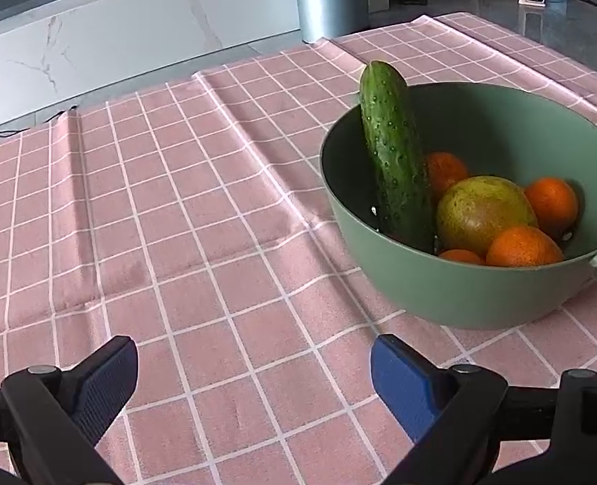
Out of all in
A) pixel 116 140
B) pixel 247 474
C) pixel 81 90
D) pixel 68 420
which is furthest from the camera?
pixel 81 90

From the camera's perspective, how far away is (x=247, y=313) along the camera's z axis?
328 millimetres

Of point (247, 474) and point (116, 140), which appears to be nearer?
point (247, 474)

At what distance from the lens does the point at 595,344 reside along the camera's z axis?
278mm

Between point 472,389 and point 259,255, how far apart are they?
27.7cm

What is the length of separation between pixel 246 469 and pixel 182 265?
162 mm

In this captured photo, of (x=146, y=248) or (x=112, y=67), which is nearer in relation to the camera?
(x=146, y=248)

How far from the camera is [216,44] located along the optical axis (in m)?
1.728

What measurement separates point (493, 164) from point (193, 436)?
0.938 feet

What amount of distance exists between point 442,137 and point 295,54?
1.051ft

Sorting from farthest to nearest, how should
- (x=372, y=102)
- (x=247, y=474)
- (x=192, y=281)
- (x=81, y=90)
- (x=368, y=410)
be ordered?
(x=81, y=90)
(x=192, y=281)
(x=372, y=102)
(x=368, y=410)
(x=247, y=474)

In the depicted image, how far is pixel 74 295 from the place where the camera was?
1.133 feet

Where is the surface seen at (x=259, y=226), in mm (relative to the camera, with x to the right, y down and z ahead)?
(-29, -12, 389)

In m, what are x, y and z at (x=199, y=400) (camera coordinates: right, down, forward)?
(-0.054, 0.089, 0.281)

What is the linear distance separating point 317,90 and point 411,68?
0.120 m

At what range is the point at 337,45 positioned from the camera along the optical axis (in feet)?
2.103

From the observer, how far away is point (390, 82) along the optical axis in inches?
12.70

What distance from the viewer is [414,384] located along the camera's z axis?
0.115 m

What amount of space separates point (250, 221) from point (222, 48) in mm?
1527

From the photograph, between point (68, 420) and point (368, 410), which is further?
point (368, 410)

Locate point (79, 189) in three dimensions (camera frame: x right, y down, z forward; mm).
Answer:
(-200, -48, 449)

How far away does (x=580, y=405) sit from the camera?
0.080 metres

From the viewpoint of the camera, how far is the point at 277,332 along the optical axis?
31.4 cm
